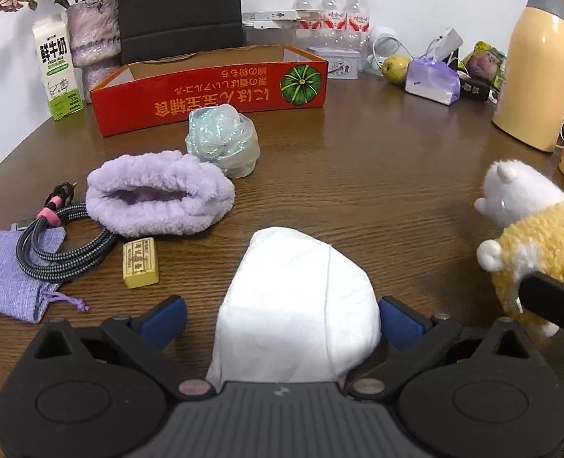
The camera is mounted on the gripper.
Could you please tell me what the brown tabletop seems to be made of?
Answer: Wood, or a wood-look material
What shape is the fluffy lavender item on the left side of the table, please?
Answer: A rounded loop or band
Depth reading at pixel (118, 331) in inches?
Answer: 3.2 inches
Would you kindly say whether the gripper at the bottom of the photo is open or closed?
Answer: Open, with its fingers apart
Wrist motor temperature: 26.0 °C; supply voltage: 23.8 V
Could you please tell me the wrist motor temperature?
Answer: 26.0 °C
